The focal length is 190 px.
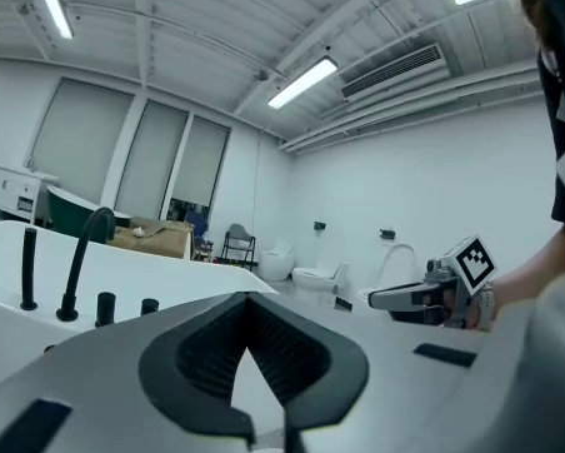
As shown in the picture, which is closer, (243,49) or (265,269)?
(243,49)

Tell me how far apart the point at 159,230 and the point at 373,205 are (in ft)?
8.676

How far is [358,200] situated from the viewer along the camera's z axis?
2.761 metres

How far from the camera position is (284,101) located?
7.571ft

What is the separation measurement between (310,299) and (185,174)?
110.46 inches

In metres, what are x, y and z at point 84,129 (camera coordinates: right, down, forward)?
(-3.147, -1.489, 1.752)

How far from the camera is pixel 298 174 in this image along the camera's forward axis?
3934 mm

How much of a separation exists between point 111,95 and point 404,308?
4.099 m

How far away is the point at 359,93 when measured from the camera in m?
1.989

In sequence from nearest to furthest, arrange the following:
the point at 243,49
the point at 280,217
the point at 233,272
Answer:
the point at 233,272 < the point at 243,49 < the point at 280,217

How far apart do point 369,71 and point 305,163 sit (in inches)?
84.07

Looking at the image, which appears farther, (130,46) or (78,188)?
(78,188)

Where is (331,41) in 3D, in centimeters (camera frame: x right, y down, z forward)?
(65.2, -196.3, 151.3)

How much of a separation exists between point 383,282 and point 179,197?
3.284 m

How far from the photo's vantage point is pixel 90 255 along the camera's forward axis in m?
0.597

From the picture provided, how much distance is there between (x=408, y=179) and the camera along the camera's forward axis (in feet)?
7.176

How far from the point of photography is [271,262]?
315.5 centimetres

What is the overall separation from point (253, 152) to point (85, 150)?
10.067 ft

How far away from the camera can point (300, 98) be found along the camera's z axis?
2.600 metres

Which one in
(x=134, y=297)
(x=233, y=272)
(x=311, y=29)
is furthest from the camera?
(x=311, y=29)

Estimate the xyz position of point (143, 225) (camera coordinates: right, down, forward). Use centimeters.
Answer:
(-165.8, 3.9, 189.7)

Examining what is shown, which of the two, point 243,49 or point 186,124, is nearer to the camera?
point 243,49

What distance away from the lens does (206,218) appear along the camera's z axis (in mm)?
3275
